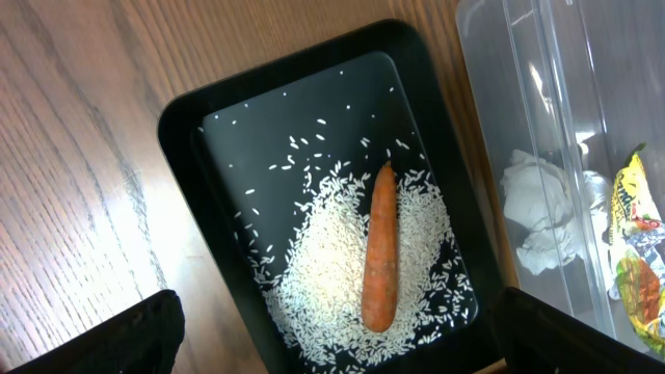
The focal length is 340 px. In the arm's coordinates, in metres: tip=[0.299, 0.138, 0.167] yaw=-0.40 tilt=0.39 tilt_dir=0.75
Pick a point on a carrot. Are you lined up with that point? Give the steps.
Carrot: pixel (379, 282)
Going straight down, the gripper lands at: (296, 208)
Error right in the image ≈ 0.061 m
Error up in the image ≈ -0.054 m
Image right, in the arm's axes = (cos(yaw), sin(yaw)) = (cos(-0.40), sin(-0.40)) = (0.921, -0.389)
Image up, in the arm's axes = (-sin(yaw), cos(yaw)) = (0.389, 0.921)
Move = error right × image right + error up × image up = 0.061 × (0.921, -0.389) + (-0.054) × (0.389, 0.921) = (0.035, -0.073) m
Goal = tip + move = (0.299, 0.138) + (0.035, -0.073) = (0.334, 0.065) m
Length of the move = √(0.035² + (-0.073)²) = 0.081 m
Lined up (within 0.02 m)? 0.081 ≥ 0.02, so no
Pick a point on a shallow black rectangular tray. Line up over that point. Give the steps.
Shallow black rectangular tray: pixel (387, 42)
Going straight down, the gripper lands at: (296, 208)
Error right in the image ≈ 0.066 m
Error up in the image ≈ 0.126 m
Image right, in the arm's axes = (cos(yaw), sin(yaw)) = (cos(-0.40), sin(-0.40)) = (0.921, -0.389)
Image up, in the arm's axes = (-sin(yaw), cos(yaw)) = (0.389, 0.921)
Move = error right × image right + error up × image up = 0.066 × (0.921, -0.389) + 0.126 × (0.389, 0.921) = (0.110, 0.090) m
Goal = tip + move = (0.299, 0.138) + (0.110, 0.090) = (0.409, 0.228) m
Length of the move = √(0.110² + 0.090²) = 0.142 m
Already lined up (within 0.02 m)? 0.142 ≥ 0.02, so no
